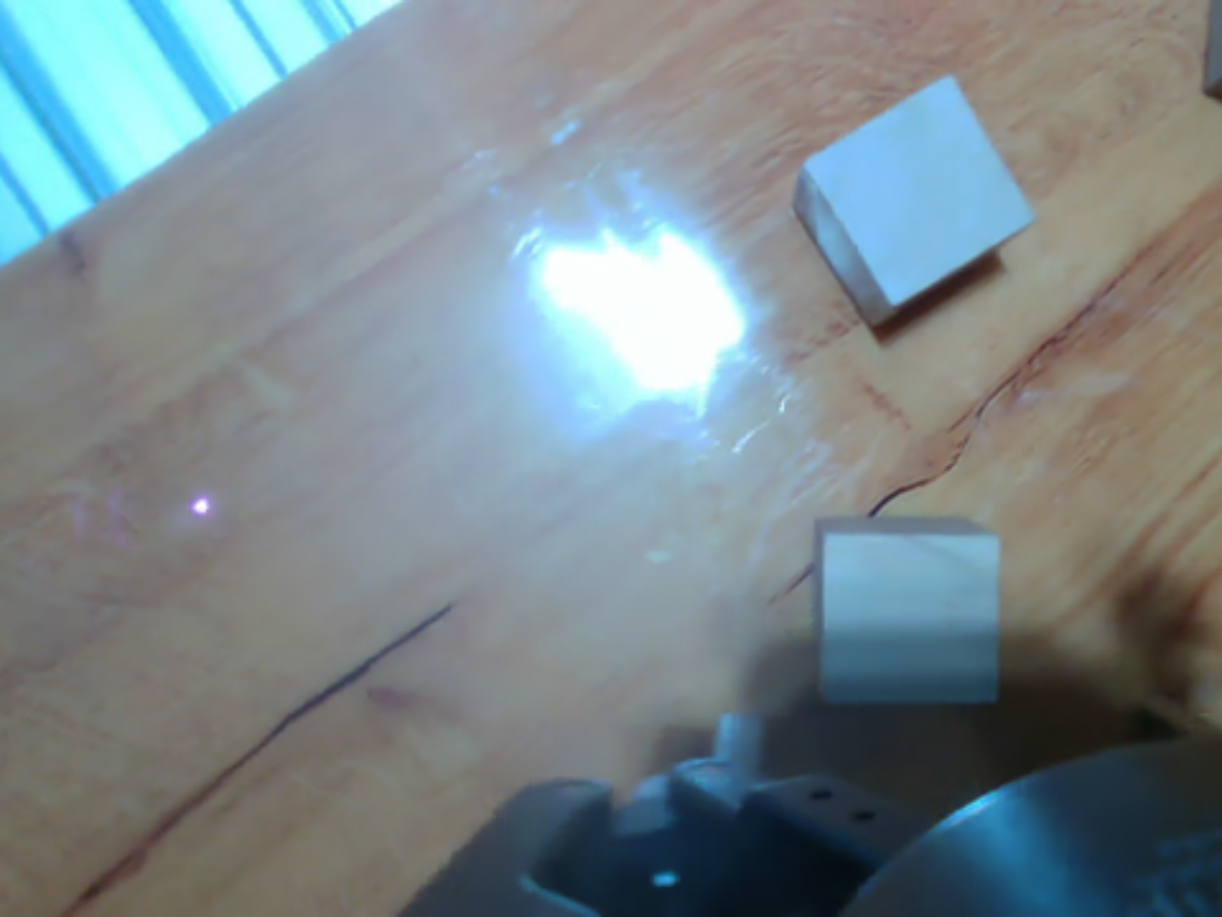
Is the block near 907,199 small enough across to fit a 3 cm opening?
No.

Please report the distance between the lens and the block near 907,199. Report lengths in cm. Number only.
32.4

